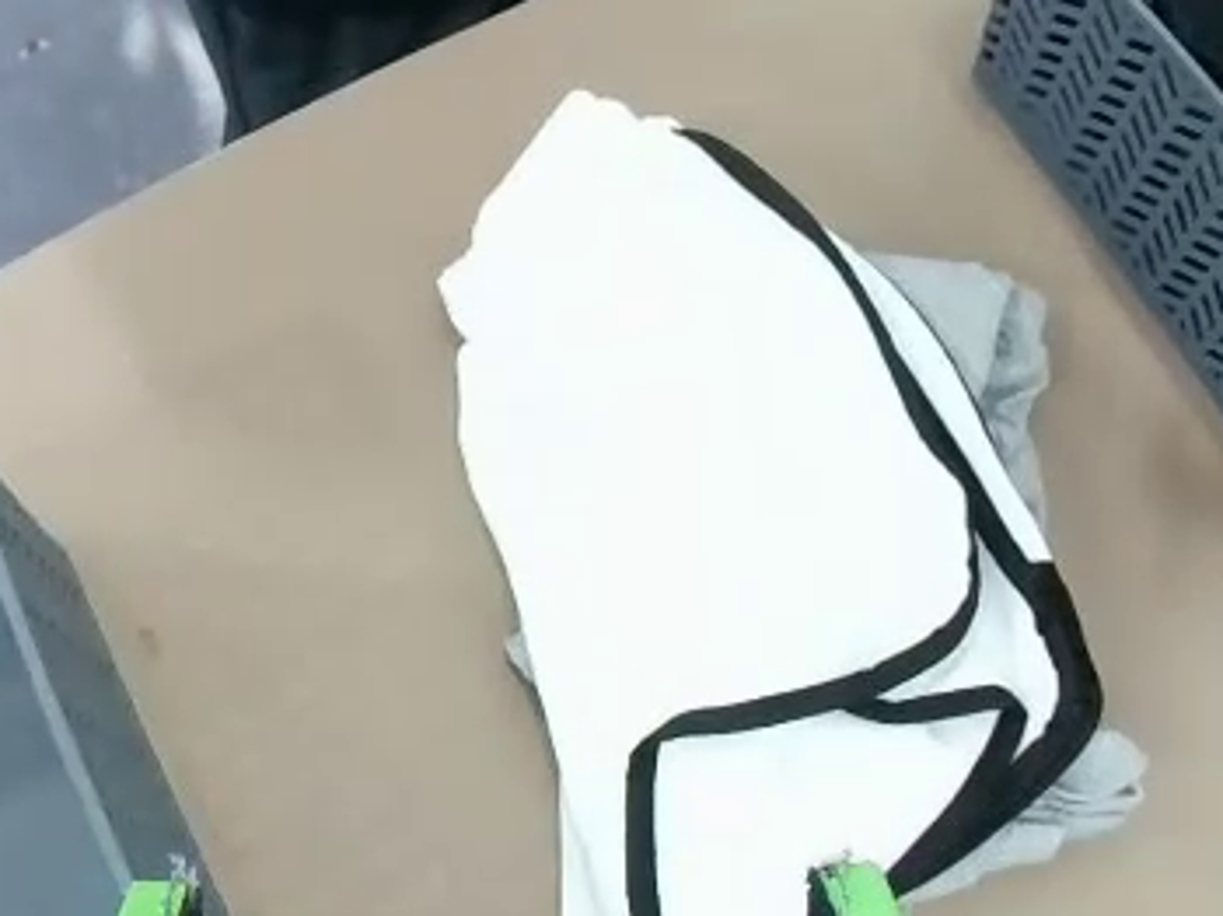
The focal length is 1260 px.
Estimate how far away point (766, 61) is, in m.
0.541
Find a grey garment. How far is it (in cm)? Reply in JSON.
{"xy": [987, 319], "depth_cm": 44.3}
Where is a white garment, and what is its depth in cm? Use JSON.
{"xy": [763, 529], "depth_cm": 41.6}
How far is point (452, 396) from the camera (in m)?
0.495
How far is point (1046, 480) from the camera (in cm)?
46.9
